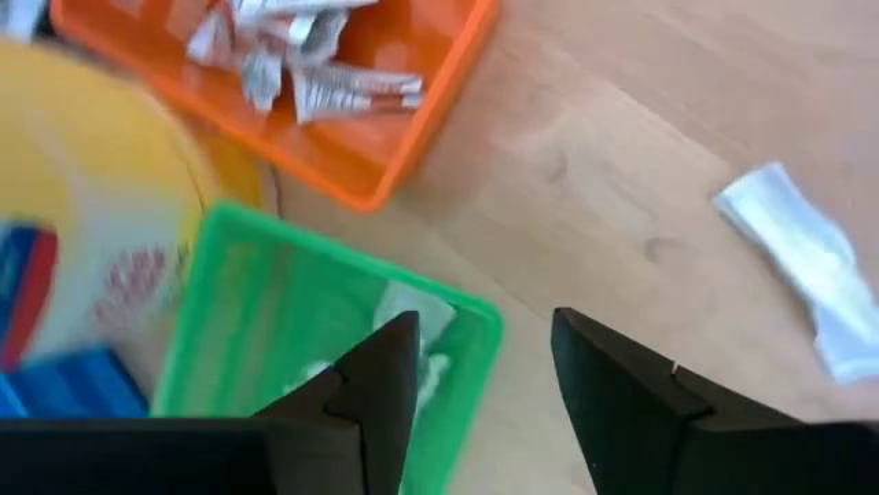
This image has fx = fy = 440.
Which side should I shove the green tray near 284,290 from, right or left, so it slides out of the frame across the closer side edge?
right
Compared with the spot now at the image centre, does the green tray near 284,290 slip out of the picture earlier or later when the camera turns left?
later
